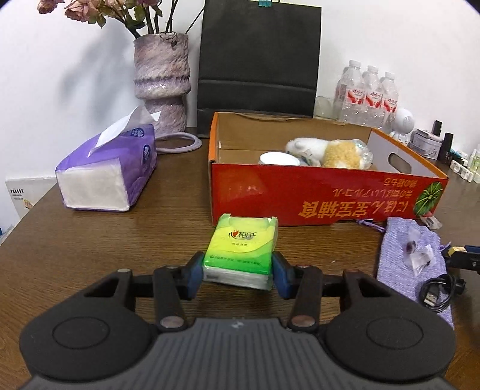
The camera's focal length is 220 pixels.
### Imagine looking back at the camera from the far side of the scene. Would the green tissue pack @ (242, 244) be on your right or left compared to the purple tissue pack @ (105, 174)?
left

### If a spotlight sweeping sideways lit the purple tissue pack @ (105, 174) first and then the green tissue pack @ (242, 244), which way was it moving, left or right?
right

